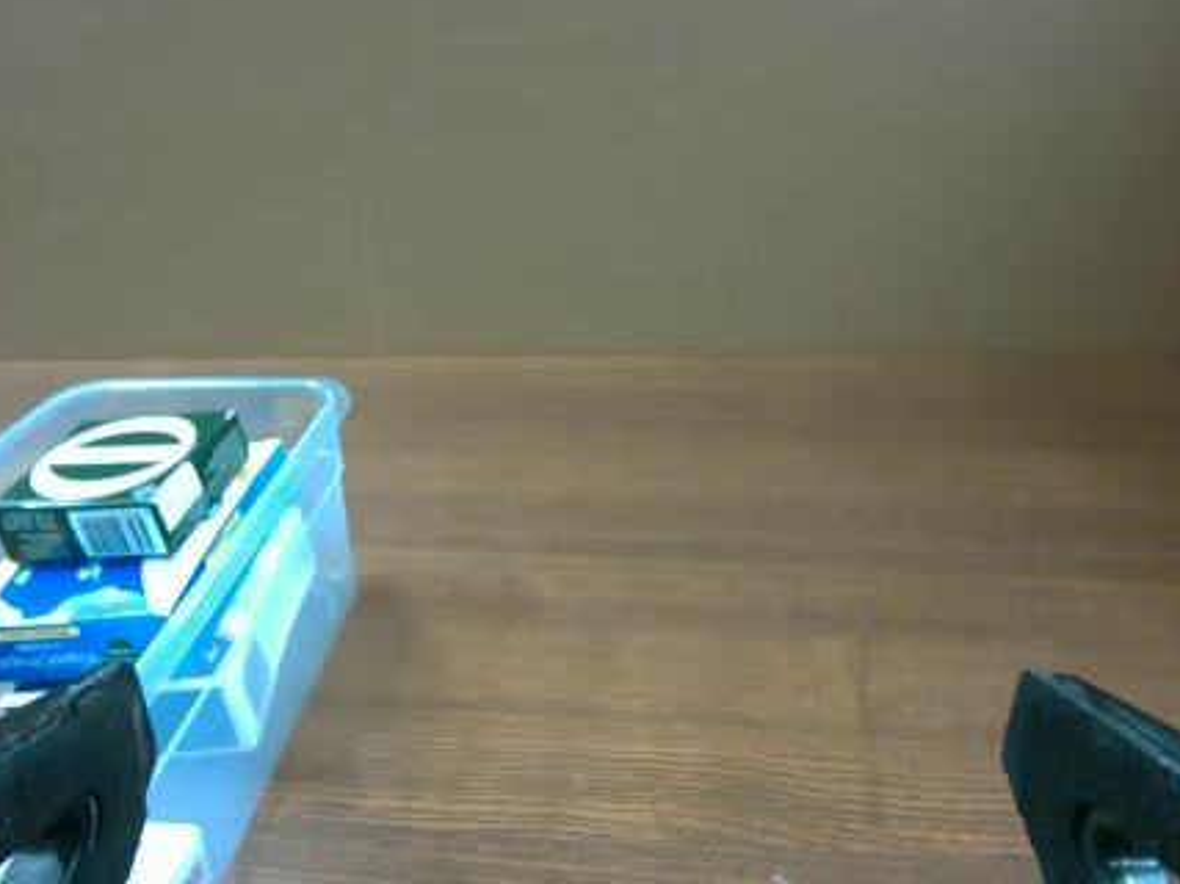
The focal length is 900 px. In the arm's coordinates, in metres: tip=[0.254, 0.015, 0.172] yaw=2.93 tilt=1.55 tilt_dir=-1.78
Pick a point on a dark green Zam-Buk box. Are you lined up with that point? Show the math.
Dark green Zam-Buk box: at (117, 493)
Where the gripper would land if lowered vertically: below the image
Gap right in the image ≈ -0.171 m
Gap up in the image ≈ 0.186 m
Image right, in the arm's axes = (cos(yaw), sin(yaw)) = (cos(2.93), sin(2.93)) = (-0.978, 0.210)
Image up, in the arm's axes = (-sin(yaw), cos(yaw)) = (-0.210, -0.978)
Move = gap right × image right + gap up × image up = -0.171 × (-0.978, 0.210) + 0.186 × (-0.210, -0.978) = (0.128, -0.218) m
Target = tip + move = (0.254, 0.015) + (0.128, -0.218) = (0.382, -0.203) m
Length of the move = √(0.128² + (-0.218)²) = 0.253 m
Lined up (within 0.02 m)? 0.253 ≥ 0.02, so no
